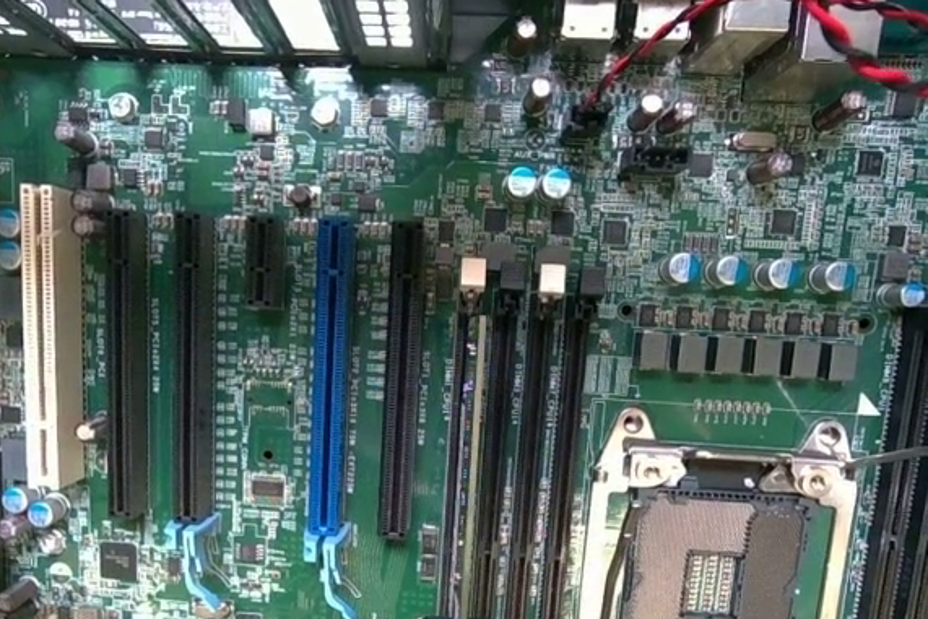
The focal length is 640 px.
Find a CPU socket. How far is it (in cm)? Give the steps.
Pixel: (711, 571)
Edges: (584, 551), (844, 583)
Size in pixels = √((844 − 584)² + (583 − 551)²) = 262 px
True size ≈ 7.8 cm
Depth = focal length × true size / size in pixels = 640 × 7.8 / 262 = 19.1 cm
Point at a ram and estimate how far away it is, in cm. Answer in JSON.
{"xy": [467, 486], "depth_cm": 19.2}
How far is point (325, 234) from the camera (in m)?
0.176
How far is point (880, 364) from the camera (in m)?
0.180
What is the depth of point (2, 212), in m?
0.181
